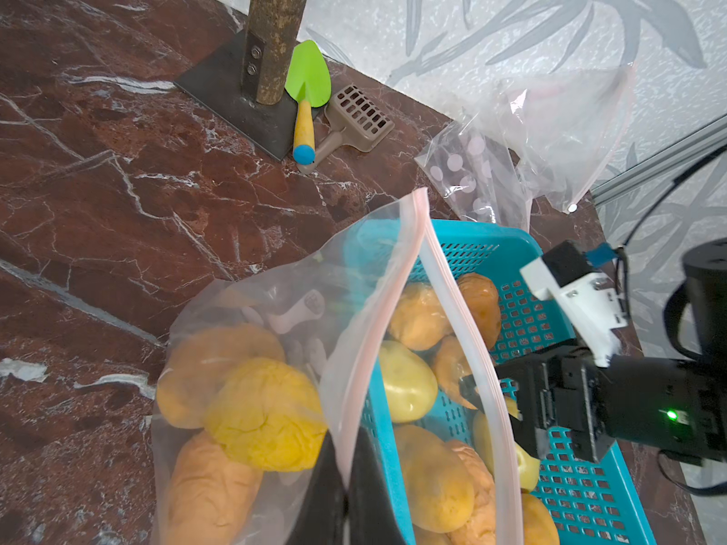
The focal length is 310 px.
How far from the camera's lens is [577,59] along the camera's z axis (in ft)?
1.734

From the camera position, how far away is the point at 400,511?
0.639ft

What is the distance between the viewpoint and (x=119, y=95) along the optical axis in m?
0.303

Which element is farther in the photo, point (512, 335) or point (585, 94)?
point (585, 94)

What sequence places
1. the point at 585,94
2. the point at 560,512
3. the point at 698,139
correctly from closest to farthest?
the point at 560,512, the point at 585,94, the point at 698,139

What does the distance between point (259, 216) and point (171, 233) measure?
0.285ft

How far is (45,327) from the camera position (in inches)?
8.58

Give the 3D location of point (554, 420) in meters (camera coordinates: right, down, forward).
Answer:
(0.138, 0.101, 0.231)

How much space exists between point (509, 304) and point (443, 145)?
250mm

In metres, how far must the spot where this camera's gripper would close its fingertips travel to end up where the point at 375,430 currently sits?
0.123

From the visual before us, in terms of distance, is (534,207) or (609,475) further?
(534,207)

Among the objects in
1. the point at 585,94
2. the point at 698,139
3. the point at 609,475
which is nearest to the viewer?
the point at 609,475

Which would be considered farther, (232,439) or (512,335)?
(512,335)

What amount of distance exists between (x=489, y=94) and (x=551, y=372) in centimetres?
50.6

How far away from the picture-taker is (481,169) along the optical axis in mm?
493

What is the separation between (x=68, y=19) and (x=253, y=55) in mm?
197

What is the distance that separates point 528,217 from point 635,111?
30.6 centimetres

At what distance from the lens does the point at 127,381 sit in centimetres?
23.1

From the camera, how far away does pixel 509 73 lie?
54.9 centimetres

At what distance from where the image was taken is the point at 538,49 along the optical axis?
514mm

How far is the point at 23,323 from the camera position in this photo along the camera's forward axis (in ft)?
0.698

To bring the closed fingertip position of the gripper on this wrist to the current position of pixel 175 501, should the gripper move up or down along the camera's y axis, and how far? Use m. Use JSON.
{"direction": "down", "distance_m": 0.075}

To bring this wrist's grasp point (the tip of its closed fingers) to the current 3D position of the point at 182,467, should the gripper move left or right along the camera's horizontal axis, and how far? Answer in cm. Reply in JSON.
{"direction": "left", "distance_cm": 10.4}

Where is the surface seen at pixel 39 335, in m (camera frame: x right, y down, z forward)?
(-0.243, 0.044, 0.215)

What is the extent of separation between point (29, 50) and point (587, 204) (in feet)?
3.135

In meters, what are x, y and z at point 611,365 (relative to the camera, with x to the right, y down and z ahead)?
(0.181, 0.064, 0.234)

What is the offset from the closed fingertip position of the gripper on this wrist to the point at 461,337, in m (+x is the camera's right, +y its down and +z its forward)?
(0.050, -0.022, 0.047)
